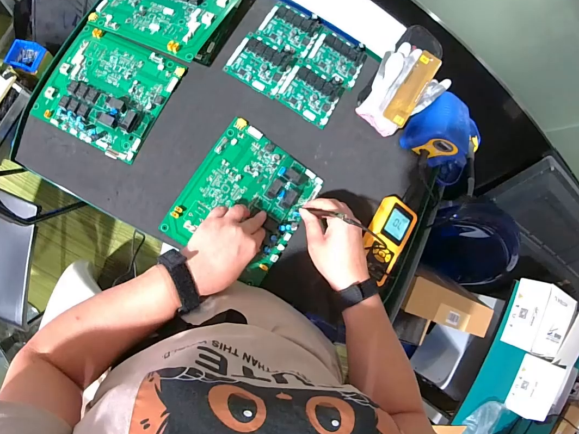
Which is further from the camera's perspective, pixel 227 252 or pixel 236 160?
pixel 236 160

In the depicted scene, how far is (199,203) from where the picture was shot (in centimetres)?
47.0

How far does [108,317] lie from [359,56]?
1.810 ft

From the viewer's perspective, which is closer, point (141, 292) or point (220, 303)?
point (141, 292)

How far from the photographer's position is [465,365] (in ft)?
3.180

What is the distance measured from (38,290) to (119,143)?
107.9 cm

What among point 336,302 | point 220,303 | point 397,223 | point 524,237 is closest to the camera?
point 220,303

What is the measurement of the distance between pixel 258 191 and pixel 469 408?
2.941 ft

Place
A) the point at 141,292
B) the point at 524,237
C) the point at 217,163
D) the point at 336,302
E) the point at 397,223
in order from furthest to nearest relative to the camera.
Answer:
the point at 524,237, the point at 397,223, the point at 217,163, the point at 336,302, the point at 141,292

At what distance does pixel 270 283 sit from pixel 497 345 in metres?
0.756

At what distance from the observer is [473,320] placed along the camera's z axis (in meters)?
0.740

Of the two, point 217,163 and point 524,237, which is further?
point 524,237

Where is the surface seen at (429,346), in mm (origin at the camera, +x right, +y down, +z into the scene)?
(553, 503, 1159)

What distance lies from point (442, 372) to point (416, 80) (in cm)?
101.7

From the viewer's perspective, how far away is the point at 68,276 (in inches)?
30.75

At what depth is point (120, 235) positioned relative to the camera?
119.7 centimetres

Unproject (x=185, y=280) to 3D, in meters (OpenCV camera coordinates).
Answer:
(-0.109, 0.067, 0.335)

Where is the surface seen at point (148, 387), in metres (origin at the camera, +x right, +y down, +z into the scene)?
(-0.092, 0.112, 0.186)

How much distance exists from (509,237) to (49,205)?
1.570 metres

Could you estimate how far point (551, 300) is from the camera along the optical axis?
2.287 ft

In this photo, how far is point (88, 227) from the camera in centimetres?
116.6

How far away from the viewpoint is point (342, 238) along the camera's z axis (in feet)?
1.337

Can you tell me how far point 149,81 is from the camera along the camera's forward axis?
44.4cm
